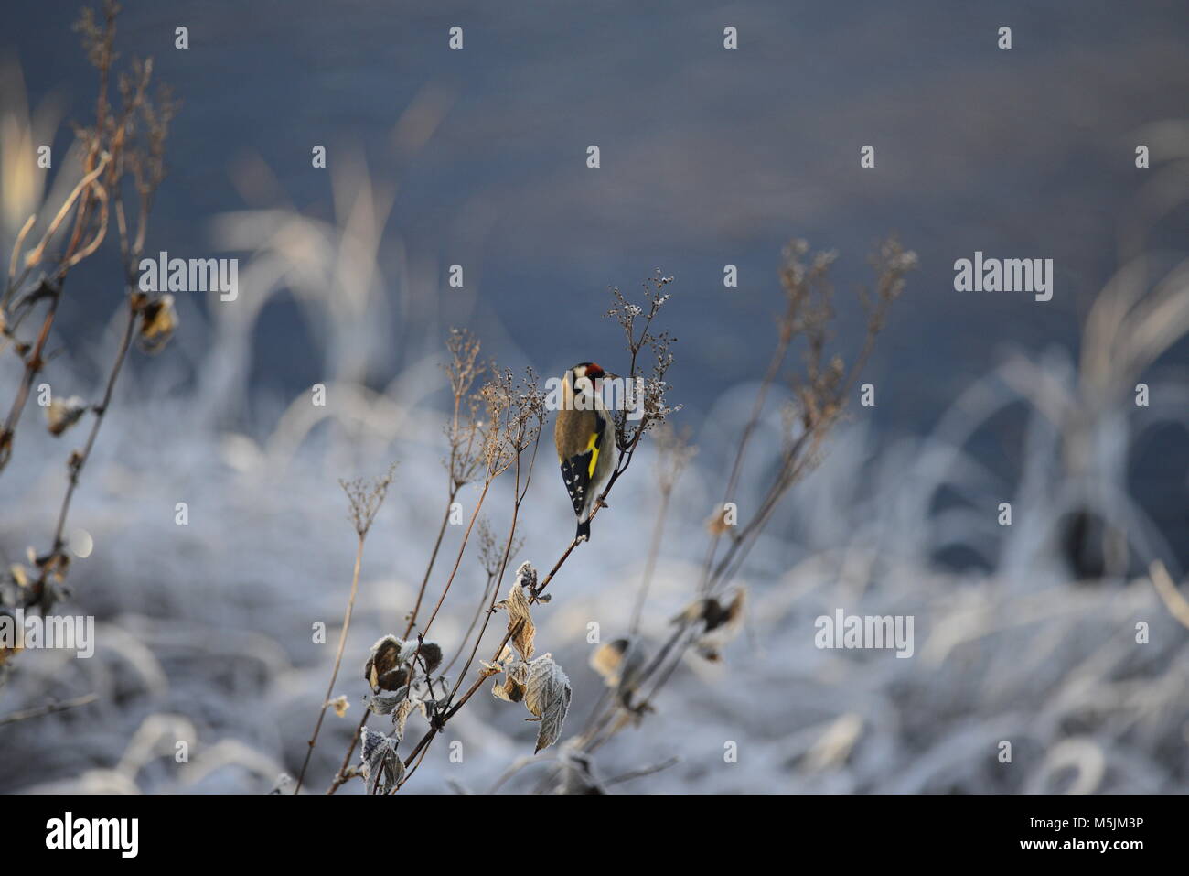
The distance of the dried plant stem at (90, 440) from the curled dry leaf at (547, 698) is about 324 mm.
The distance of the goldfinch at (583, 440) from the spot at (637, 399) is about 59 mm.
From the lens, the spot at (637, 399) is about 757 mm away.
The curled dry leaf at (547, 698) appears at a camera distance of 688 mm.
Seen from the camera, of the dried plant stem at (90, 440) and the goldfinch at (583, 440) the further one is the goldfinch.
